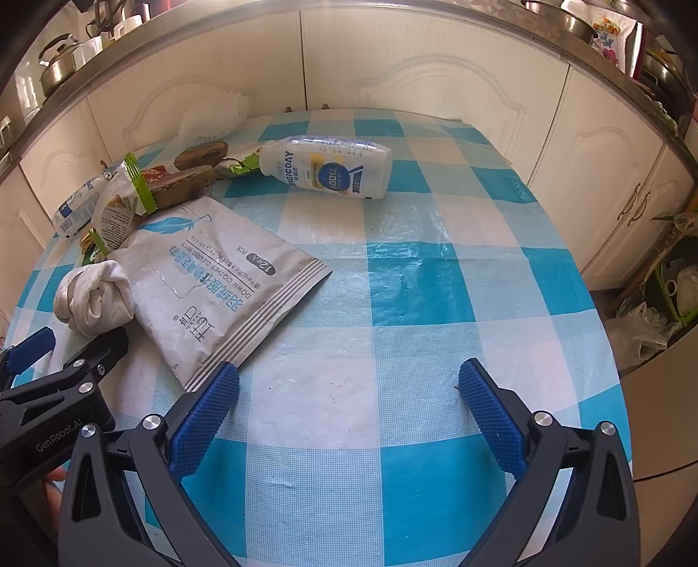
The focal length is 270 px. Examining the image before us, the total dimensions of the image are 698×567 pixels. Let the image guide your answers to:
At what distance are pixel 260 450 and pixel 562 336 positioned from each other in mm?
165

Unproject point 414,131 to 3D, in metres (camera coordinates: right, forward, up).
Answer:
(0.072, 0.264, 0.181)

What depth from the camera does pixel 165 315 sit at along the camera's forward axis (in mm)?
108

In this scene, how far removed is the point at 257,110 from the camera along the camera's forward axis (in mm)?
306

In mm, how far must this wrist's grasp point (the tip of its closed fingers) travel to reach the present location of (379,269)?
52

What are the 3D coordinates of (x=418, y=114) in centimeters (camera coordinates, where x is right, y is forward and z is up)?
(9.2, 30.6, 24.2)

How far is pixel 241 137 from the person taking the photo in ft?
0.866

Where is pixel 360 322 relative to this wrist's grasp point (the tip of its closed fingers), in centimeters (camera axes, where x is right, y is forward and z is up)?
(0.3, -0.4, 2.1)

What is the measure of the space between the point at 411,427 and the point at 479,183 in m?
0.203

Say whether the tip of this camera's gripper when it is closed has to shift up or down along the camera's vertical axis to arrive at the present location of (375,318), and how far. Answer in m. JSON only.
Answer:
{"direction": "up", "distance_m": 0.023}

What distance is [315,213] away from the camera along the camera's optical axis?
173mm

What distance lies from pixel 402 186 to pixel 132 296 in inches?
7.73

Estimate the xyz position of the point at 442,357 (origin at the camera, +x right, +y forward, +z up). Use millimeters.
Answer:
(42, 115, -31)

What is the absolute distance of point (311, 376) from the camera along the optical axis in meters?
0.110

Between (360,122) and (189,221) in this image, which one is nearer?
(189,221)

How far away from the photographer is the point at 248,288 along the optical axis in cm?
12.1

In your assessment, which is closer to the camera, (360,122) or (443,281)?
(443,281)

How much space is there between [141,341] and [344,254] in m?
0.128

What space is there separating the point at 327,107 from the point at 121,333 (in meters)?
0.357

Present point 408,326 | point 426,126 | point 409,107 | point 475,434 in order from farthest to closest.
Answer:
point 409,107
point 426,126
point 408,326
point 475,434

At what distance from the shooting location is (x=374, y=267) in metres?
0.145

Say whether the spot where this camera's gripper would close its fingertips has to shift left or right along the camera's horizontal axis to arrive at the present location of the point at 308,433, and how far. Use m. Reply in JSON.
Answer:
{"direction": "left", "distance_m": 0.018}

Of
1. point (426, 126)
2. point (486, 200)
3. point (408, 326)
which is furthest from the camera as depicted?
point (426, 126)

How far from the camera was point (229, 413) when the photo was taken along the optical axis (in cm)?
9.8

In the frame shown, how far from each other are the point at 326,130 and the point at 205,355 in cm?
26.5

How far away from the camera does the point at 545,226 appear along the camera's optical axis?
6.85 inches

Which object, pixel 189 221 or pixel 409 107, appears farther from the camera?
pixel 409 107
